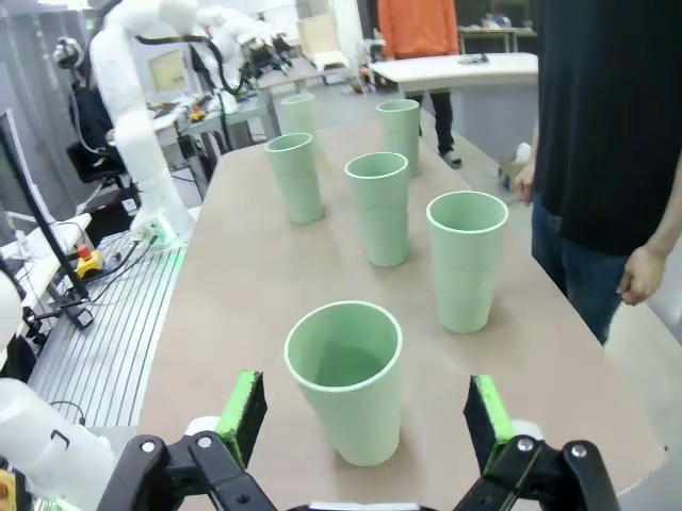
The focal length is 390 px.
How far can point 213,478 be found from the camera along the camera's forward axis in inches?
3.18

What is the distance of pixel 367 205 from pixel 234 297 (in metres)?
0.278

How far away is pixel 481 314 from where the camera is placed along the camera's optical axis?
0.424 metres

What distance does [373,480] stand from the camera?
334 millimetres

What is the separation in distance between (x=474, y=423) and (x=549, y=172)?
663mm

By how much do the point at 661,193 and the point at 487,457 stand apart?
60.5 cm

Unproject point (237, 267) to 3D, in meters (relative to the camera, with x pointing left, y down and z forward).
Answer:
(0.179, 0.004, 0.727)

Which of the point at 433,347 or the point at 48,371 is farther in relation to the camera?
the point at 48,371

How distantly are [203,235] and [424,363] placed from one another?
651mm

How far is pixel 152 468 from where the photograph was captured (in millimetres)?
80

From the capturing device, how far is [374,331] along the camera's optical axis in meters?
0.342

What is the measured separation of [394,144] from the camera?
82.5cm

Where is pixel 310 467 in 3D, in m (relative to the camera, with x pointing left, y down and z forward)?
(0.021, 0.209, 0.365)

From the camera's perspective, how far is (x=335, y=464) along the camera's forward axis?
1.183 feet

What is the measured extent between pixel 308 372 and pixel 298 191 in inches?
18.21

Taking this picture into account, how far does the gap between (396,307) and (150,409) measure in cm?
38.1

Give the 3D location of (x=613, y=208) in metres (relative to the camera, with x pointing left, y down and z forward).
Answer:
(-0.455, -0.093, 0.509)

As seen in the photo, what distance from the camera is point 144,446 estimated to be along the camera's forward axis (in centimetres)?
8.7

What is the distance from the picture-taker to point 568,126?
0.539 meters

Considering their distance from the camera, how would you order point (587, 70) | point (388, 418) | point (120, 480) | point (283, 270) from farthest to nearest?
point (283, 270) → point (587, 70) → point (388, 418) → point (120, 480)

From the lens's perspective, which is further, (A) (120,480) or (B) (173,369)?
(B) (173,369)

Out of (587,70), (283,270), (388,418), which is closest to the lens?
(388,418)
